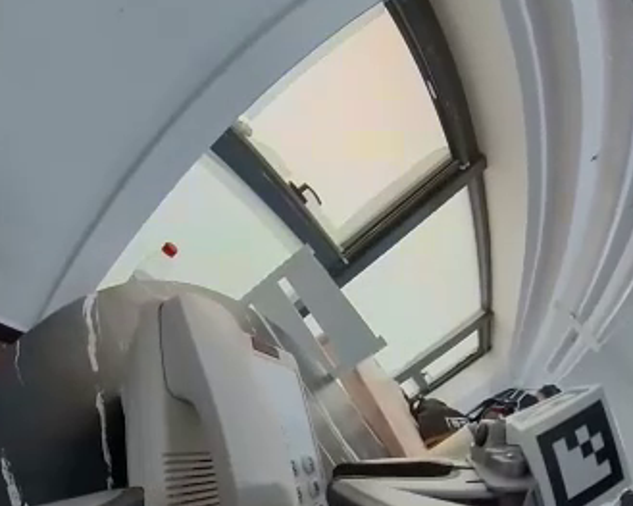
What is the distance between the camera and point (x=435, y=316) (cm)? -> roughly 228.4 centimeters
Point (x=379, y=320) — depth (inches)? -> roughly 76.3 inches
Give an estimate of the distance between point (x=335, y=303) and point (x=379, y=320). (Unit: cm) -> roughly 127.5 centimeters
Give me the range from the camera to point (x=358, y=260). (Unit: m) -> roughly 1.436 meters
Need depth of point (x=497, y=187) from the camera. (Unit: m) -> roughly 1.525 meters
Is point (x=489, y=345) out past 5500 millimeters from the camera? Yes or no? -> no
